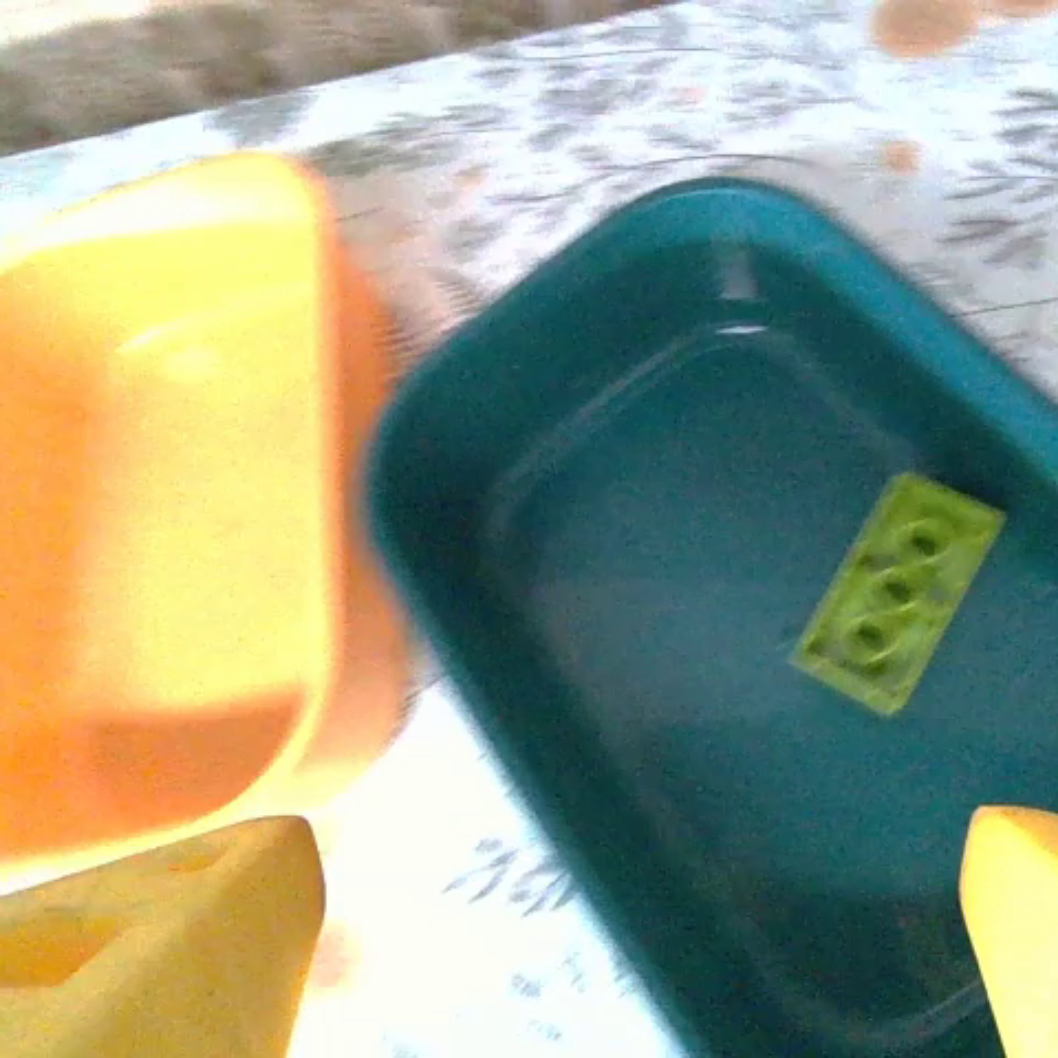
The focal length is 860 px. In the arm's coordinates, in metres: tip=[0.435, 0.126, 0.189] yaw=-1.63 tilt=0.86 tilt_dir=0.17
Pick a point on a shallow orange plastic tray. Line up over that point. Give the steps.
Shallow orange plastic tray: pixel (164, 649)
Spot straight below the gripper: (789, 869)
Offset right in the image ≈ -0.228 m
Offset up in the image ≈ 0.082 m
Image right, in the arm's axes = (cos(yaw), sin(yaw)) = (cos(-1.63), sin(-1.63)) = (-0.059, -0.998)
Image up, in the arm's axes = (-sin(yaw), cos(yaw)) = (0.998, -0.059)
Move = offset right × image right + offset up × image up = -0.228 × (-0.059, -0.998) + 0.082 × (0.998, -0.059) = (0.095, 0.223) m
Target = tip + move = (0.435, 0.126) + (0.095, 0.223) = (0.530, 0.349) m
Length of the move = √(0.095² + 0.223²) = 0.242 m
Lined up before the move (within 0.02 m)? 0.242 ≥ 0.02, so no
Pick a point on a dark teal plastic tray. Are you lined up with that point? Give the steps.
Dark teal plastic tray: pixel (633, 472)
Spot straight below the gripper: (789, 869)
Offset right in the image ≈ -0.043 m
Offset up in the image ≈ 0.130 m
Image right, in the arm's axes = (cos(yaw), sin(yaw)) = (cos(-1.63), sin(-1.63)) = (-0.059, -0.998)
Image up, in the arm's axes = (-sin(yaw), cos(yaw)) = (0.998, -0.059)
Move = offset right × image right + offset up × image up = -0.043 × (-0.059, -0.998) + 0.130 × (0.998, -0.059) = (0.132, 0.035) m
Target = tip + move = (0.435, 0.126) + (0.132, 0.035) = (0.567, 0.161) m
Length of the move = √(0.132² + 0.035²) = 0.137 m
Lined up (within 0.02 m)? 0.137 ≥ 0.02, so no
